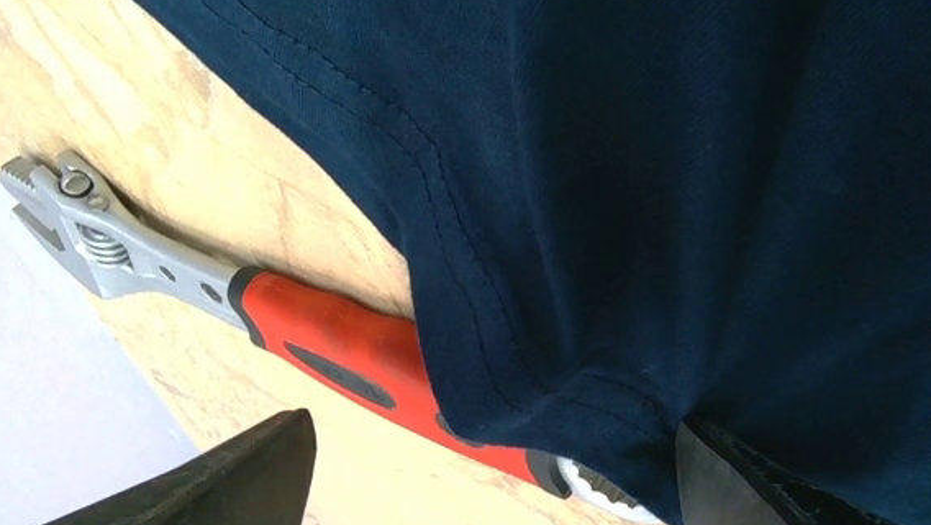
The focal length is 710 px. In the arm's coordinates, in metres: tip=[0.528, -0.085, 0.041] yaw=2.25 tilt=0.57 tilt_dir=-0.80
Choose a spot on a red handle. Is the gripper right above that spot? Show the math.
Red handle: at (349, 345)
Going straight down, the gripper lands at: (495, 425)
Offset right in the image ~ -0.049 m
Offset up in the image ~ -0.016 m, after correcting for the viewing angle (in raw pixels, the point is above the landing spot)
Image right, in the arm's axes = (cos(yaw), sin(yaw)) = (cos(2.25), sin(2.25)) = (-0.628, 0.778)
Image up, in the arm's axes = (-sin(yaw), cos(yaw)) = (-0.778, -0.628)
Move = offset right * image right + offset up * image up = -0.049 * (-0.628, 0.778) + (-0.016) * (-0.778, -0.628) = (0.043, -0.028) m
New position = tip + move = (0.528, -0.085) + (0.043, -0.028) = (0.571, -0.113) m
Length of the move = sqrt(0.043**2 + (-0.028)**2) = 0.051 m
Lined up (within 0.02 m)? 0.051 >= 0.02, so no
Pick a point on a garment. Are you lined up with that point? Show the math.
Garment: at (774, 164)
Going straight down, the gripper lands at: (495, 425)
Offset right in the image ~ 0.034 m
Offset up in the image ~ 0.072 m
Image right, in the arm's axes = (cos(yaw), sin(yaw)) = (cos(2.25), sin(2.25)) = (-0.628, 0.778)
Image up, in the arm's axes = (-sin(yaw), cos(yaw)) = (-0.778, -0.628)
Move = offset right * image right + offset up * image up = 0.034 * (-0.628, 0.778) + 0.072 * (-0.778, -0.628) = (-0.077, -0.019) m
New position = tip + move = (0.528, -0.085) + (-0.077, -0.019) = (0.451, -0.104) m
Length of the move = sqrt((-0.077)**2 + (-0.019)**2) = 0.079 m
Lined up (within 0.02 m)? 0.079 >= 0.02, so no
